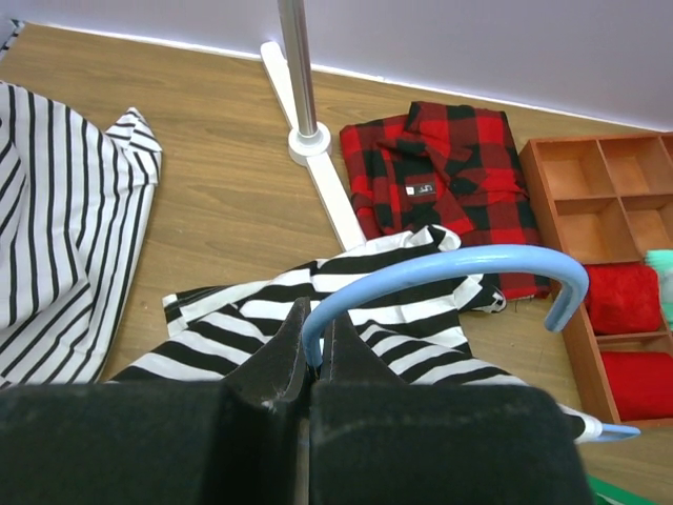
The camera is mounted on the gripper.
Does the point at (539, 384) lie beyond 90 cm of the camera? No.
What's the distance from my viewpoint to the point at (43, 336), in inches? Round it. 17 in.
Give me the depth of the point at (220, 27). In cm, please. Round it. 61 cm.
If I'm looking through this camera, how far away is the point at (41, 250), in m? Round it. 0.47 m.
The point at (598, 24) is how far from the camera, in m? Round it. 0.49 m.
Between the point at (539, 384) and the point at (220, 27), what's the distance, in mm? 648 mm.
